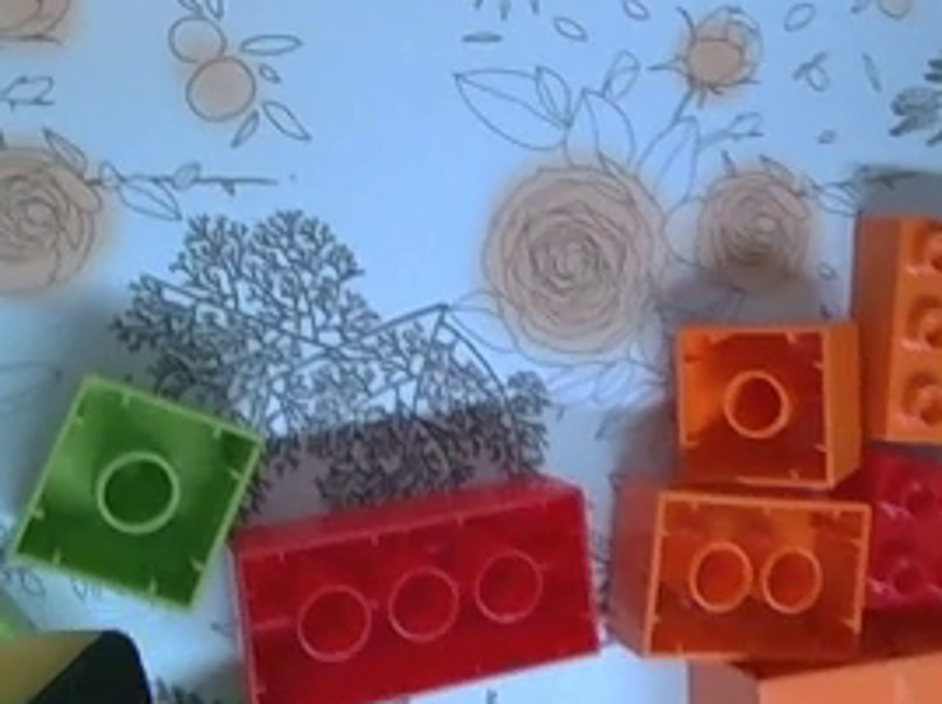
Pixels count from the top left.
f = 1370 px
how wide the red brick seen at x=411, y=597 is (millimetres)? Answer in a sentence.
It measures about 35mm.
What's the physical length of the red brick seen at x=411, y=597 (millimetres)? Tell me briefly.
around 64mm
